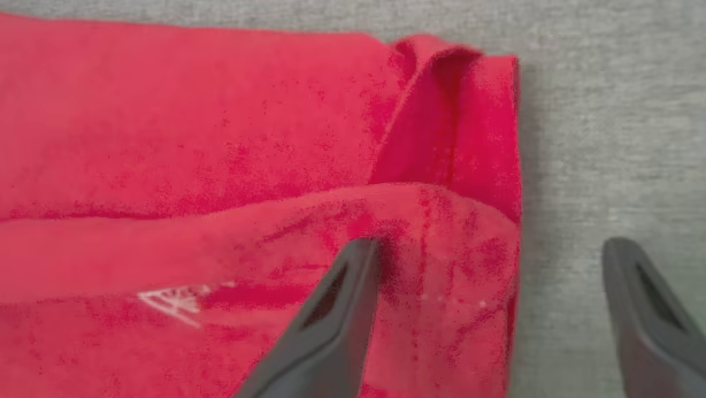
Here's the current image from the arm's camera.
- depth reading for point column 177, row 5 (centimeters): 17.2
- point column 61, row 228 vs point column 267, row 255 farther: point column 61, row 228
- depth reading for point column 63, row 121 (centimeters): 18.0
- depth reading for point column 616, row 246 (centimeters): 9.3
- more distant of point column 113, row 290 / point column 605, row 180: point column 113, row 290
